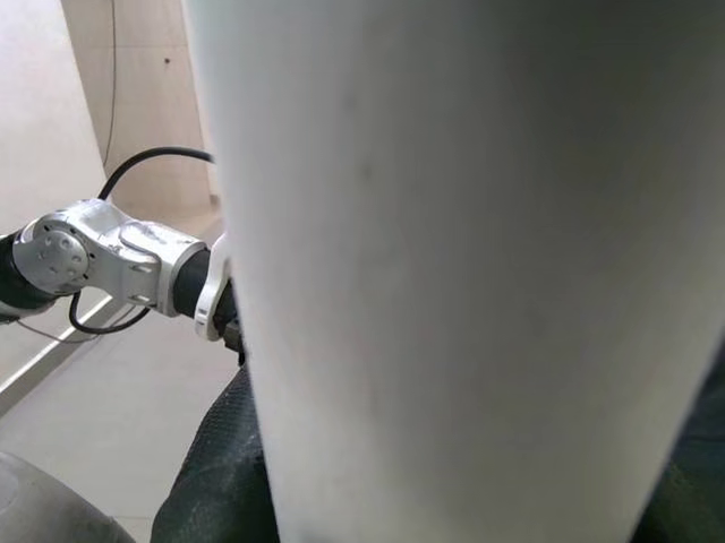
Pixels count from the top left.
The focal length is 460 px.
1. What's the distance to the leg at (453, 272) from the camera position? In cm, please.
From the lens, the leg at (453, 272) is about 5 centimeters away.
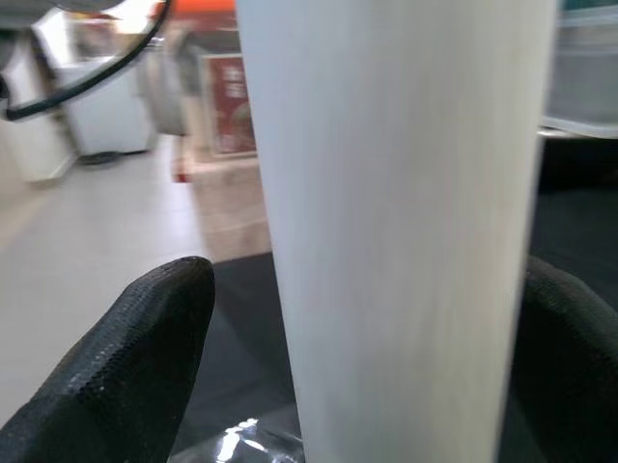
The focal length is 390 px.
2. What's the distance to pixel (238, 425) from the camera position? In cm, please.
From the lens, pixel (238, 425) is about 27 centimeters away.
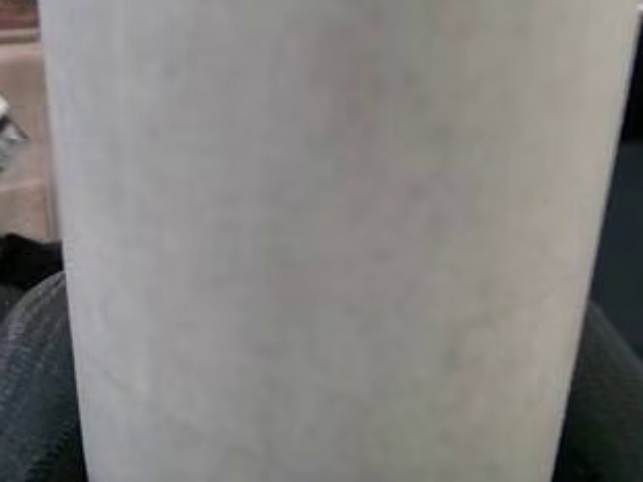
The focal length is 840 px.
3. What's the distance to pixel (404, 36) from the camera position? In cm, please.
From the lens, pixel (404, 36) is about 5 centimeters away.
